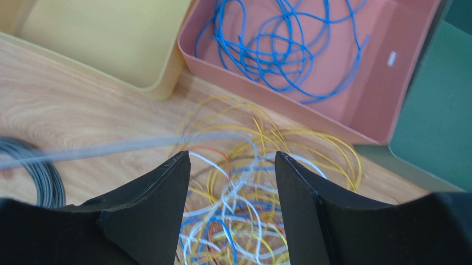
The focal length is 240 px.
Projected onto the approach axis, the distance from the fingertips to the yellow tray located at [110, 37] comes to 6.1 inches.
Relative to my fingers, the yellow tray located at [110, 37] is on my left.
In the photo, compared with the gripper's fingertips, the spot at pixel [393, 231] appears lower.
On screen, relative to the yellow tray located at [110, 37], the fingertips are lower.
